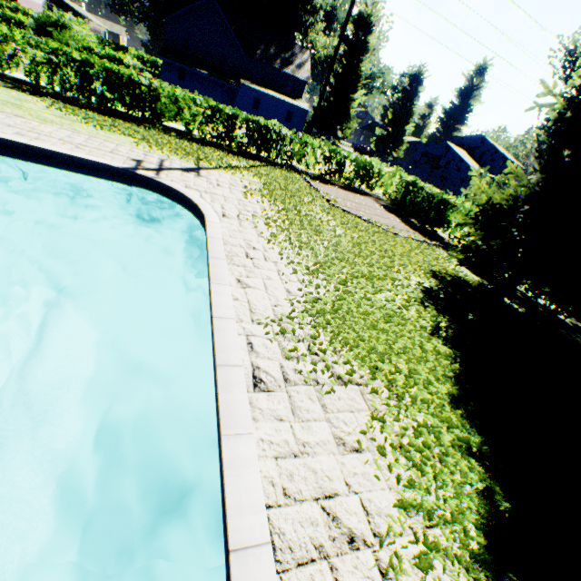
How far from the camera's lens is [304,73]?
45.0 m

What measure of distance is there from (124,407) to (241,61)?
165 ft

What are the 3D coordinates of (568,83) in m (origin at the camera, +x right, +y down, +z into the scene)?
(6.37, -4.73, 6.65)

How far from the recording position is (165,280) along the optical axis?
9.09 meters

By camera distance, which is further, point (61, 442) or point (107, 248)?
point (107, 248)

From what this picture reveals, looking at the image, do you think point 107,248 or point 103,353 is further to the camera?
point 107,248

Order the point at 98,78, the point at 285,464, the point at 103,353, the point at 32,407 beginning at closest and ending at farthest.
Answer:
the point at 285,464
the point at 32,407
the point at 103,353
the point at 98,78

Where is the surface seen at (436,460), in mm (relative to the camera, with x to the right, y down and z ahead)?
(1635, 1910, 3260)

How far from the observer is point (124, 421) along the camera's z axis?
5141 millimetres

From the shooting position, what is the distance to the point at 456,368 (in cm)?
492

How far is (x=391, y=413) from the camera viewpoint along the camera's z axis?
141 inches

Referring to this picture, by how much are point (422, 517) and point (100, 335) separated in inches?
270

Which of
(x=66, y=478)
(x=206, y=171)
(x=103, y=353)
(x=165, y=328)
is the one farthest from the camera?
(x=206, y=171)

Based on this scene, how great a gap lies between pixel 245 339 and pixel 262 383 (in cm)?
71

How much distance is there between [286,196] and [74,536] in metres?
10.1

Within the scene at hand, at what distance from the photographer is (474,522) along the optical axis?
2.78 metres

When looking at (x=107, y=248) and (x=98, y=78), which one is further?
(x=98, y=78)

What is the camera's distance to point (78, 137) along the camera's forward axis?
8.55 m

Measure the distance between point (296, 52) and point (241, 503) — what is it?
5819cm

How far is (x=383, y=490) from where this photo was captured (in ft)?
9.11

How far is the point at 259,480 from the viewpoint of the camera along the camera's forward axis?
8.04ft

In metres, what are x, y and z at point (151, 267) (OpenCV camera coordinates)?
(-4.36, -0.72, 9.09)

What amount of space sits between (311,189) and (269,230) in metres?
6.60
